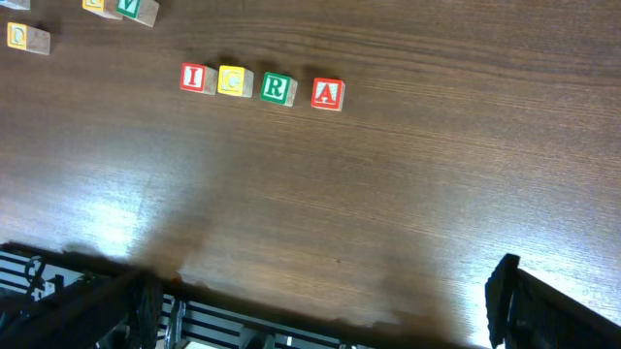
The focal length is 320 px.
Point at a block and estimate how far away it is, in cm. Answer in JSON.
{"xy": [278, 88], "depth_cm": 34.5}
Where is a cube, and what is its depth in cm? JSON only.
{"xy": [236, 79], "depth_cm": 35.4}
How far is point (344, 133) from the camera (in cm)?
36.4
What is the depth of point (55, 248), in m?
0.481
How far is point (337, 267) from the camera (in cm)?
38.7
